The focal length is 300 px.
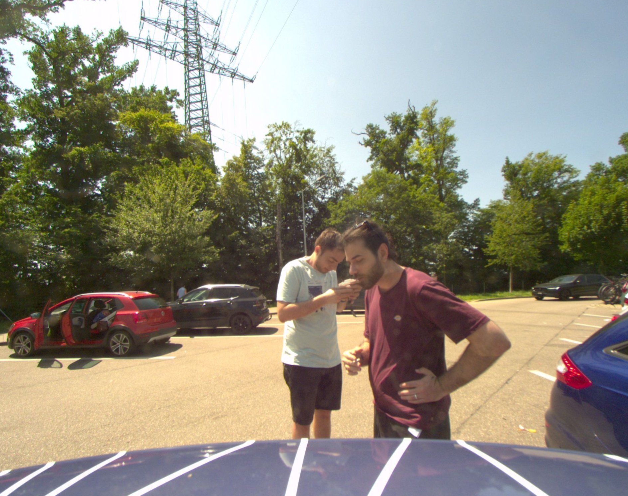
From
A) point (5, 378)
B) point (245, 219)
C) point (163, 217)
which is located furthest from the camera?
point (245, 219)

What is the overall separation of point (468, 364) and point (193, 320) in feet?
30.9

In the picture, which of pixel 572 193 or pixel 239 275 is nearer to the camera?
pixel 239 275

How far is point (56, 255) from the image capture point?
21141 millimetres

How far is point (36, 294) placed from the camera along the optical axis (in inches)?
724

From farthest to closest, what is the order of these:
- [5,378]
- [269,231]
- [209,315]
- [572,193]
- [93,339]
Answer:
1. [572,193]
2. [269,231]
3. [209,315]
4. [93,339]
5. [5,378]

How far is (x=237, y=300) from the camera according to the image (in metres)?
9.41

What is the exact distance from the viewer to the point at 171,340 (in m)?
7.47

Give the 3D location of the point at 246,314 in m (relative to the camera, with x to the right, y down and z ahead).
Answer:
(-2.09, 2.07, 9.17)

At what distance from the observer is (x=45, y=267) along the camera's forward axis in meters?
18.9

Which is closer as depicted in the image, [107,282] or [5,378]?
[5,378]

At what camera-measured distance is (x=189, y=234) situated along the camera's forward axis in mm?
16945

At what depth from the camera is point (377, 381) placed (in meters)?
1.24

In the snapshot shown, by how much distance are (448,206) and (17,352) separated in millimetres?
40621

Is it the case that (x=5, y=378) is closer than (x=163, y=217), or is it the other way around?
(x=5, y=378)

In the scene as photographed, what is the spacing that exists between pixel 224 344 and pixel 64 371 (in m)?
3.63

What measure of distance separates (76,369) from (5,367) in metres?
1.93

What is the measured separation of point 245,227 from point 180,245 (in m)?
10.2

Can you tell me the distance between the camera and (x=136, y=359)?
6.82 m

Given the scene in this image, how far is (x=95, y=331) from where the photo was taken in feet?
22.0

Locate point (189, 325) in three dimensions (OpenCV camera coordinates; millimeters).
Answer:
(-3922, 2443, 9244)

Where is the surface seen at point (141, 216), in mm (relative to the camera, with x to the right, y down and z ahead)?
(-9264, -1640, 16457)

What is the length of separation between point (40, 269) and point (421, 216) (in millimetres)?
29833
